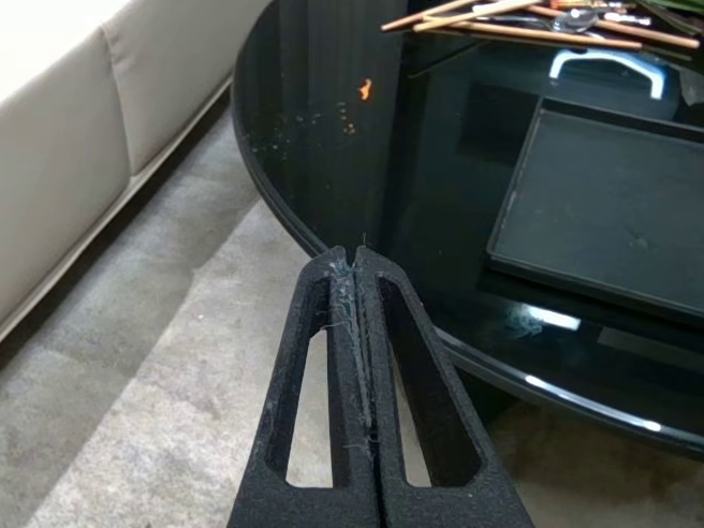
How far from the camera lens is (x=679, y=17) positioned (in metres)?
0.879

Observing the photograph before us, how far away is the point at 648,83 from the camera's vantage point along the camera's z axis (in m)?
0.775

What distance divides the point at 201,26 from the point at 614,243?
0.898m

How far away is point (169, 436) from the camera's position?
0.942 meters

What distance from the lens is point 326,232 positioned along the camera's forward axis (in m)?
0.571

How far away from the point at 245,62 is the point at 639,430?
55.5 centimetres

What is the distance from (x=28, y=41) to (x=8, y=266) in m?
0.288

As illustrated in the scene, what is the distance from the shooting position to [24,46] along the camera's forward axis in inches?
33.89

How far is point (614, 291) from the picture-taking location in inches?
20.33

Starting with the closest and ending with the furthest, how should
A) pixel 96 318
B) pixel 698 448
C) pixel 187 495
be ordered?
pixel 698 448 → pixel 187 495 → pixel 96 318

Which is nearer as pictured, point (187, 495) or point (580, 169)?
point (580, 169)

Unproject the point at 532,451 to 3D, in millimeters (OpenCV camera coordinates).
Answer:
(242, 256, 956)

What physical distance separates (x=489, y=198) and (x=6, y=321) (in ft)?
2.146

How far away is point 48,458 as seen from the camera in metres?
0.904

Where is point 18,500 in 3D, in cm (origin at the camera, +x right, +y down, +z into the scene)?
(-43.5, 30.8, 85.5)

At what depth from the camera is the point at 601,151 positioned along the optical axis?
664 mm

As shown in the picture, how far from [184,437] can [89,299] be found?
33.6 cm

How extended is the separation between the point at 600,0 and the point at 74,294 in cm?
88.7

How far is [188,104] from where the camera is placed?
1.272 metres

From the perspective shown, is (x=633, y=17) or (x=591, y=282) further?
(x=633, y=17)

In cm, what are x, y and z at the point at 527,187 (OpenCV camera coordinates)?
(14.8, -6.4, 61.9)

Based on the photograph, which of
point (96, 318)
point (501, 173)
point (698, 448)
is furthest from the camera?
point (96, 318)

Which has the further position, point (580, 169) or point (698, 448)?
point (580, 169)
